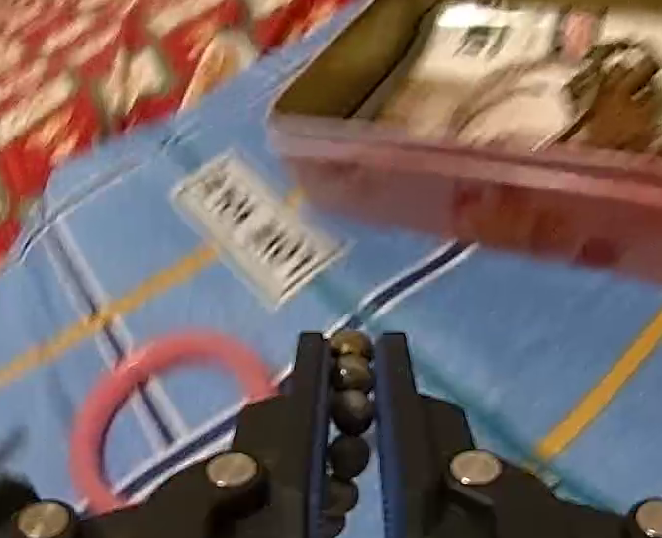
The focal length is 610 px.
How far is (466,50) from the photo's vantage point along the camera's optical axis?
0.294 meters

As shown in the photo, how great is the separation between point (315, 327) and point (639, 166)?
0.118 meters

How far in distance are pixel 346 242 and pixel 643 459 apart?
137 mm

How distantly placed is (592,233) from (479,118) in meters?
0.101

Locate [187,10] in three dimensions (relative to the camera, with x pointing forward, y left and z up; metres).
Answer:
(0.505, 0.132, 0.232)

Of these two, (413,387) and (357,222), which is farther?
(357,222)

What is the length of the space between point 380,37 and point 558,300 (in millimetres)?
168

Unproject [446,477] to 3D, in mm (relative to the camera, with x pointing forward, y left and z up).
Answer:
(76, -15, -28)

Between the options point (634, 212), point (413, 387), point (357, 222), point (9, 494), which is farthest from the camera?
point (357, 222)

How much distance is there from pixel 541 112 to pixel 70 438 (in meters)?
0.233

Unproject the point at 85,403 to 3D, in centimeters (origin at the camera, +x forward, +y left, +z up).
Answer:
(21.1, 9.1, -5.2)

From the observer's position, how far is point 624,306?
0.573 feet

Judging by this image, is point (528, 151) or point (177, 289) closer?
point (528, 151)

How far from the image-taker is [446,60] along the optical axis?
295mm

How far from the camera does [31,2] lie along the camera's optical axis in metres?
1.069

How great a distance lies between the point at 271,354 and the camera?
0.675ft

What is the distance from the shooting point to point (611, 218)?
169mm

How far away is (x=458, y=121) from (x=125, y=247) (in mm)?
161

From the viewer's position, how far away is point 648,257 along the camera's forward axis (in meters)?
0.170

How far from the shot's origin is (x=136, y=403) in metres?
0.206

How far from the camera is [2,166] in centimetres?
40.3

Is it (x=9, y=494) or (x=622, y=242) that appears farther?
(x=622, y=242)

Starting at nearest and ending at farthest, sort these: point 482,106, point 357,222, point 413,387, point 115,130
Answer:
point 413,387 → point 357,222 → point 482,106 → point 115,130
